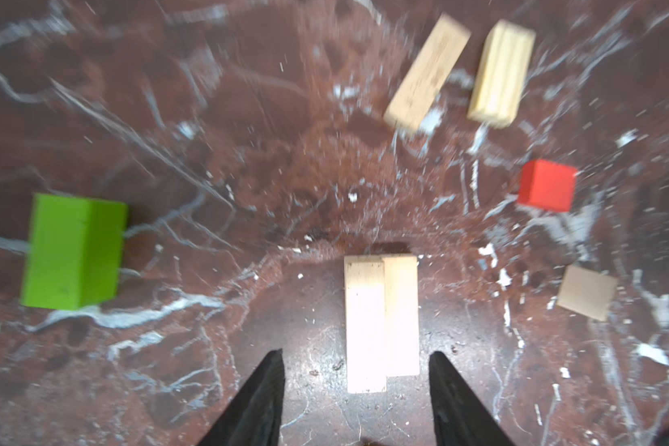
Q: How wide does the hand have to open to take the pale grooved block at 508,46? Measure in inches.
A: ~1.3 inches.
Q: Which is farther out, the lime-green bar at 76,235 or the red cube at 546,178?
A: The red cube.
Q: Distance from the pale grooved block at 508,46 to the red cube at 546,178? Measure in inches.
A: ~3.6 inches.
